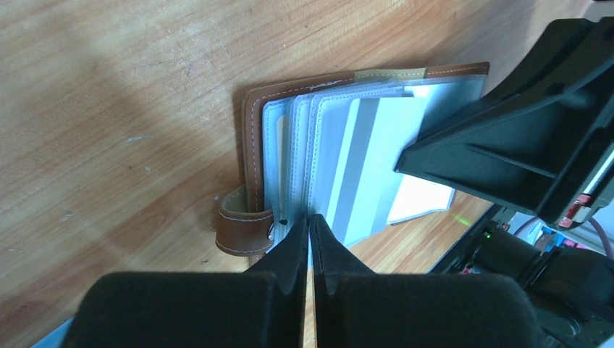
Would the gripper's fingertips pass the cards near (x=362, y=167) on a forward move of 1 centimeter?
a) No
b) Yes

a)

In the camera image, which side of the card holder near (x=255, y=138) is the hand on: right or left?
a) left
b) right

b)

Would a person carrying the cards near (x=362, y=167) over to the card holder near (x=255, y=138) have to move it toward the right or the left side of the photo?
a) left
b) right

a)

